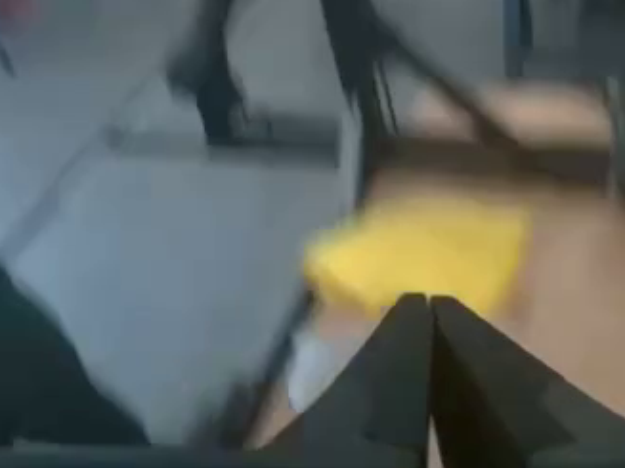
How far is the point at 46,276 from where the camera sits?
2.46 meters

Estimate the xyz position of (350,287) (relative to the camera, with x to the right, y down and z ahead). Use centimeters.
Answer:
(4.5, 6.1, 71.1)

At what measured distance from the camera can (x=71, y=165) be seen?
117.85 inches

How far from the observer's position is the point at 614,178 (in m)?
0.74

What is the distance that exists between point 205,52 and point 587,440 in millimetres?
882

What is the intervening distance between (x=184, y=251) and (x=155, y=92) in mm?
1286

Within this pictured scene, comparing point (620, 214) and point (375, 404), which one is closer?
point (375, 404)

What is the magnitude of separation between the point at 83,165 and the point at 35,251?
54.4cm

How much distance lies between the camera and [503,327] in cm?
64.4

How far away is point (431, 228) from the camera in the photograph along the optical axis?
72.9 centimetres

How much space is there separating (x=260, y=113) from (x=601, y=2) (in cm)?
197.6

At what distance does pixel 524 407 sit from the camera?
6.8 centimetres

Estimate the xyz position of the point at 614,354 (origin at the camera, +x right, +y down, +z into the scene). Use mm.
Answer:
(298, 119, 588)

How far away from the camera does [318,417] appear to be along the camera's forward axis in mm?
66

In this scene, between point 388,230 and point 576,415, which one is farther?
point 388,230

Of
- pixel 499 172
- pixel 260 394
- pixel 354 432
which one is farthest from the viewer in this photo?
pixel 499 172

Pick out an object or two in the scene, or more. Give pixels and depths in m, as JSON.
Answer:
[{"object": "yellow cloth", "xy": [411, 256], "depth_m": 0.718}]

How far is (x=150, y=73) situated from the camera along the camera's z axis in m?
3.47
